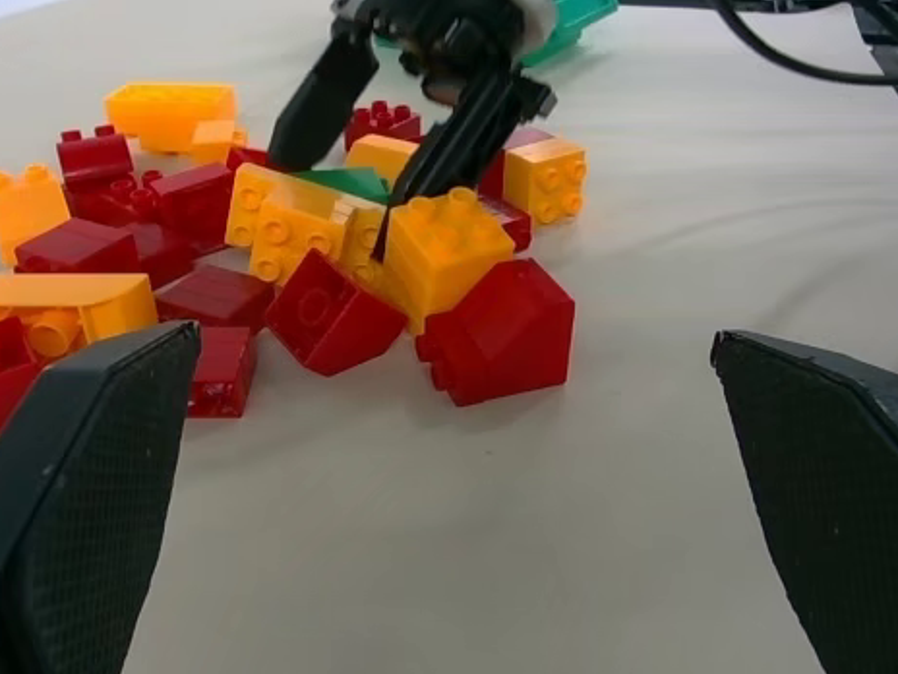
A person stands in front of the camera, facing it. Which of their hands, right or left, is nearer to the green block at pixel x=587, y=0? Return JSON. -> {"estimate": "left"}
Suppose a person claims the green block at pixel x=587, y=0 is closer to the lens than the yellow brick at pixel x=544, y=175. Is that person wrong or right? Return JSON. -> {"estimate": "wrong"}
